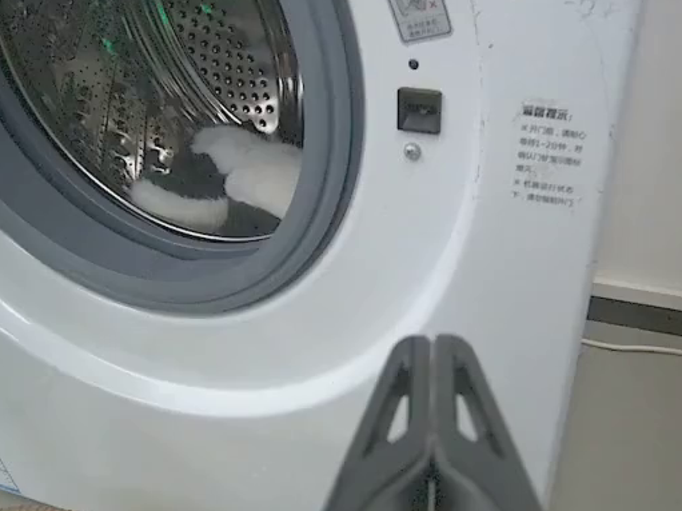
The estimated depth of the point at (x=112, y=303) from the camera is 0.510 metres.
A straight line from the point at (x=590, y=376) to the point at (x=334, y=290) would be 0.554 metres long.
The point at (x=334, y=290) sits 0.414 metres from the camera.
